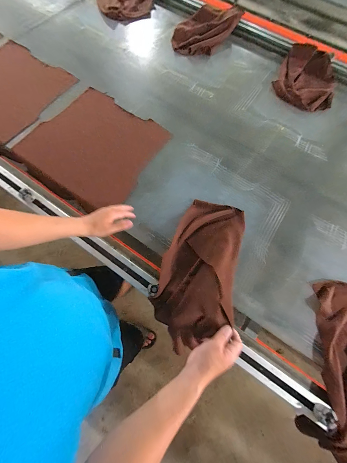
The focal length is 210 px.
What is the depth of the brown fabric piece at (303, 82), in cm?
91.5
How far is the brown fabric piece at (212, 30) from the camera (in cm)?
101.3
